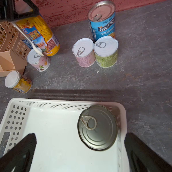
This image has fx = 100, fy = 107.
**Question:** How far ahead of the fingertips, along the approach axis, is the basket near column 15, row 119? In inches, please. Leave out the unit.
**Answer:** 7

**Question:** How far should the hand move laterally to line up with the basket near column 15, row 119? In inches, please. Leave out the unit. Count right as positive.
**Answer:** -8

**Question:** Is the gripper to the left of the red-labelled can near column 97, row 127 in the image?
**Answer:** Yep.

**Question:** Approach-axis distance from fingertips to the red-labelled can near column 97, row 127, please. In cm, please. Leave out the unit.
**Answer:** 6

